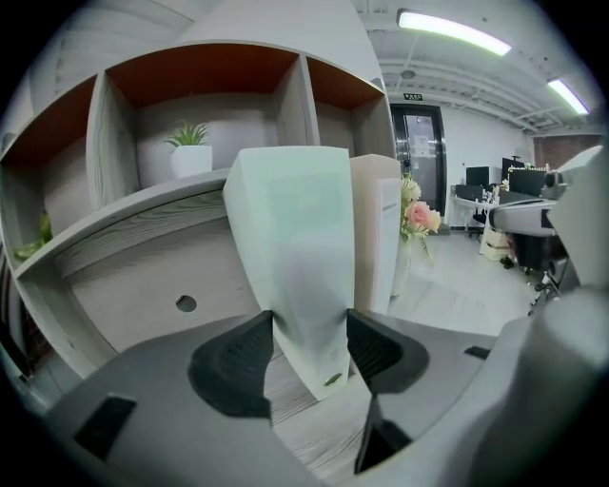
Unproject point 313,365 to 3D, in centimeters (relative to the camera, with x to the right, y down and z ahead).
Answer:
(0.5, 9.6, 9.0)

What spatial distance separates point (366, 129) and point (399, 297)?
0.485m

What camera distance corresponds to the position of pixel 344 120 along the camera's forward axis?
1.150ft

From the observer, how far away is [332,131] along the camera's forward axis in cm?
34.1

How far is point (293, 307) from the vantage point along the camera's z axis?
7.2 centimetres

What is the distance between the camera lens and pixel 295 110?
0.650ft

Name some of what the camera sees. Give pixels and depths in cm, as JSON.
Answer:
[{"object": "green file box", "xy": [294, 246], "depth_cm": 6.3}]

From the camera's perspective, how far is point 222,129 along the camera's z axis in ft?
0.711

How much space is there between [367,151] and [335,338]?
45.9 centimetres

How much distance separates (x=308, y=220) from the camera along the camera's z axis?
0.063 metres

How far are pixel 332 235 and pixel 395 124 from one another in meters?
3.570

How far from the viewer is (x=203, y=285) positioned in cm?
27.1

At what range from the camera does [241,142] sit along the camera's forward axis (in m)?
0.244

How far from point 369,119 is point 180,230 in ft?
1.768

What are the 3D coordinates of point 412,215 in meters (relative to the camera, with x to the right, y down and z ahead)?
(0.174, -0.043, 0.204)

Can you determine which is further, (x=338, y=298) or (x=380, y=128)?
(x=380, y=128)

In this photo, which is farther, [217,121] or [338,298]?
[217,121]

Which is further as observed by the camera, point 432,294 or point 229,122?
point 432,294
